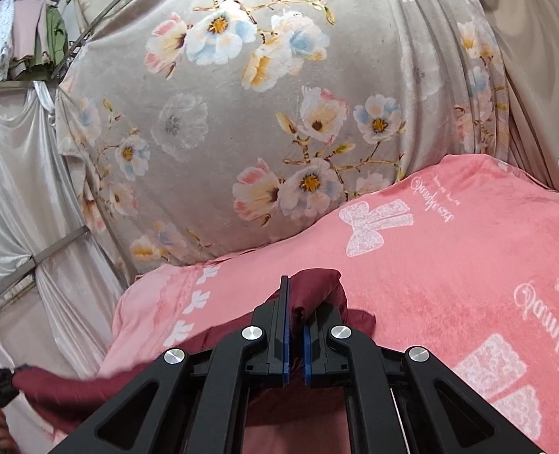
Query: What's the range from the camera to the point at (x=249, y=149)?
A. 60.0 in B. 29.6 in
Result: B
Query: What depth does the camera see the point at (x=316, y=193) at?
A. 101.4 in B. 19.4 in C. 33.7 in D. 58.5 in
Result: C
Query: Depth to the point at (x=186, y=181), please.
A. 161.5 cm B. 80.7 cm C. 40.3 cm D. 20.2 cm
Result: B
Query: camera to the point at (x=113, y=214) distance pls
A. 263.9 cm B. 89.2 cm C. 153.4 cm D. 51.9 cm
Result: B
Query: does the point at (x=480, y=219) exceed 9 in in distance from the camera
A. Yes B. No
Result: A
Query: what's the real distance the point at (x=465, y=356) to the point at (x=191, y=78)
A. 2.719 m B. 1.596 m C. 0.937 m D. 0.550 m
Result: C
